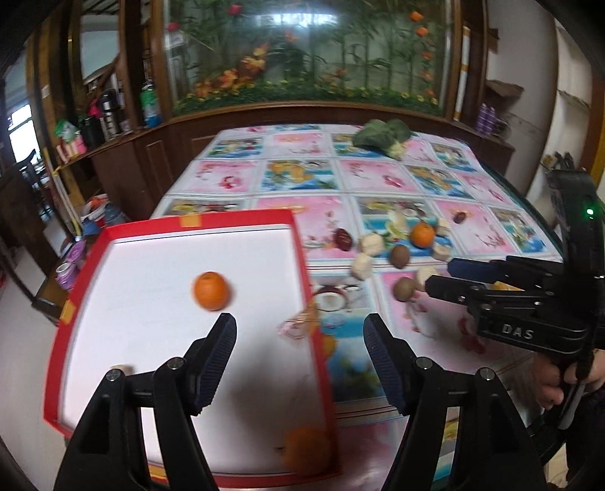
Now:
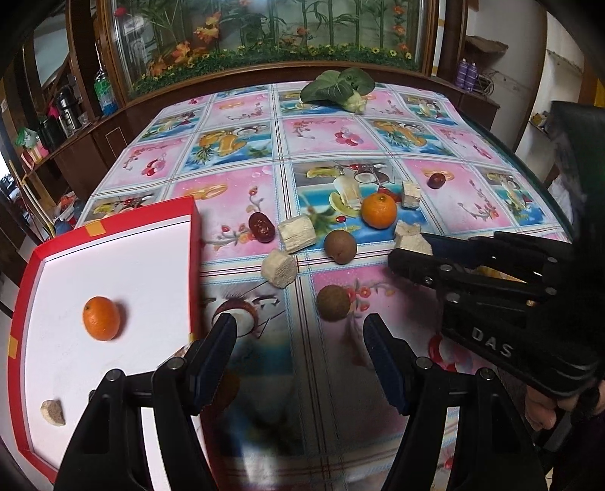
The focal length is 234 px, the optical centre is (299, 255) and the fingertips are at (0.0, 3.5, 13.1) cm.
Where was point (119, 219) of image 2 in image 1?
[216, 217]
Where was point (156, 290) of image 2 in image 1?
[261, 275]
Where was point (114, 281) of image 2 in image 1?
[213, 266]
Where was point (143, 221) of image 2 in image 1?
[242, 222]
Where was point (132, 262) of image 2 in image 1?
[232, 253]
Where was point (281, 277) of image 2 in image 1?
[366, 271]
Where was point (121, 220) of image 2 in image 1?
[218, 218]
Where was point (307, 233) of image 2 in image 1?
[380, 245]
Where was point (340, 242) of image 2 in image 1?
[401, 253]
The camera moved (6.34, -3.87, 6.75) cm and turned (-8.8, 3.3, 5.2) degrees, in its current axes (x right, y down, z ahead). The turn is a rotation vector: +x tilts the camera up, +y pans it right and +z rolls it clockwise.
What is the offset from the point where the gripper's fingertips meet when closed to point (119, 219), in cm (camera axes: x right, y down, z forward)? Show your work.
In image 1: (216, 217)
Lens distortion: too large to triangulate
Depth by eye ~ 17.8 cm
Right of the camera ~ -17.9 cm
Down from the camera ~ -3.6 cm
Offset = (right, down, depth) - fingertips = (-17.9, -3.6, 17.8) - (0.0, 3.5, 13.1) = (-17.9, -7.1, 4.7) cm
Is that point where the fingertips would close? no
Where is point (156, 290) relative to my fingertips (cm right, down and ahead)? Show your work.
In image 1: (261, 275)
Lens distortion: too large to triangulate
Depth by eye ~ 15.9 cm
Right of the camera ~ -11.4 cm
Down from the camera ~ 2.8 cm
Offset = (right, down, depth) - fingertips = (-11.4, 2.8, 15.9) - (0.0, 3.5, 13.1) = (-11.4, -0.7, 2.8) cm
Is that point where the fingertips would close? no
